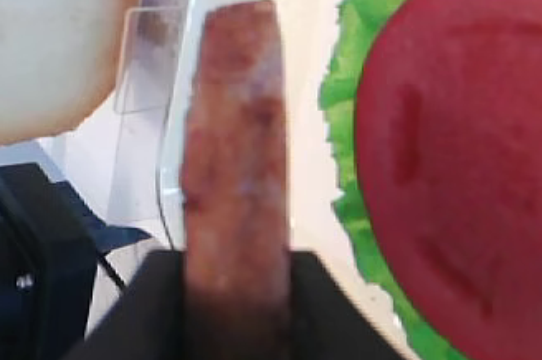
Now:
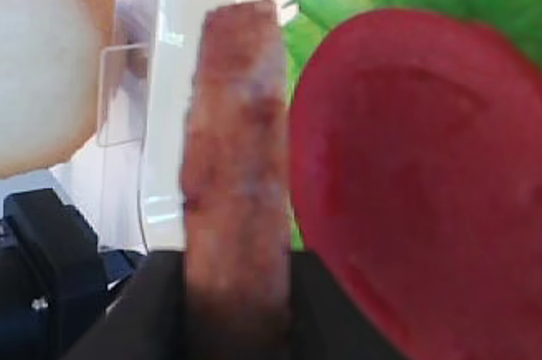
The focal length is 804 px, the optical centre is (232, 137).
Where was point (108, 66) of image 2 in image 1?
[129, 29]
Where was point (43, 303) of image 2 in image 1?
[29, 280]
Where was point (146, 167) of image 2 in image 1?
[167, 135]
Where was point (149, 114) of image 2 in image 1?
[177, 77]
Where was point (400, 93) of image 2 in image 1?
[504, 50]
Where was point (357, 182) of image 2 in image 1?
[440, 147]
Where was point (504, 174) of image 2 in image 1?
out of view
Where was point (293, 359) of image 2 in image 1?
on the gripper
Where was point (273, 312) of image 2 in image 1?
on the gripper
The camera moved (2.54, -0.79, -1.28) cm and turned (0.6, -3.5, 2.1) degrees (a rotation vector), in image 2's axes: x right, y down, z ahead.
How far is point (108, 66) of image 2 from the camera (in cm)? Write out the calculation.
Match in image 1: (129, 29)
Lens distortion: small
With the camera's turn undone = (129, 29) rotated by (-0.6, 3.5, -2.1) degrees = (175, 41)
Parallax in x = 175 − 108 = 67 px
Pixels from centre = 175 − 232 = -57 px
Depth = (focal length × move right − pixels from centre × move ahead) ÷ parallax = (804 × 2.54 − (-57) × (-1.28)) ÷ 67 = (2042.16 − 72.96) ÷ 67 = 1969.2 ÷ 67 = 29.4 cm
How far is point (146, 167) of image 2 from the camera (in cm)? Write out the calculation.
Match in image 1: (167, 135)
Lens distortion: small
With the camera's turn undone = (167, 135) rotated by (-0.6, 3.5, -2.1) degrees = (216, 145)
Parallax in x = 216 − 146 = 70 px
Pixels from centre = 216 − 232 = -16 px
Depth = (focal length × move right − pixels from centre × move ahead) ÷ parallax = (804 × 2.54 − (-16) × (-1.28)) ÷ 70 = (2042.16 − 20.48) ÷ 70 = 2021.68 ÷ 70 = 28.9 cm
